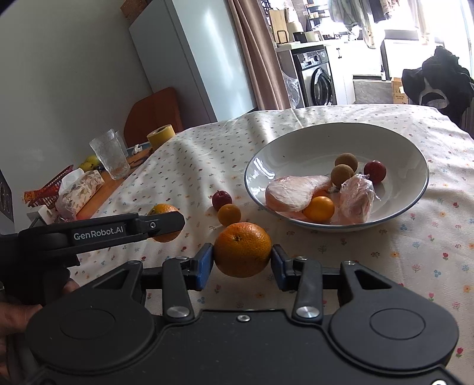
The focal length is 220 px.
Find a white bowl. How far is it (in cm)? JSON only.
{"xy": [307, 151], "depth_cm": 29.6}
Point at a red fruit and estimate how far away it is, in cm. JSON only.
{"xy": [221, 198], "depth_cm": 26.3}
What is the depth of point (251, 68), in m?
1.120
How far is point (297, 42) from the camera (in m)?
1.379
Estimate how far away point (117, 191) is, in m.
0.424
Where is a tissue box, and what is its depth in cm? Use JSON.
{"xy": [78, 194], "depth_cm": 44.0}
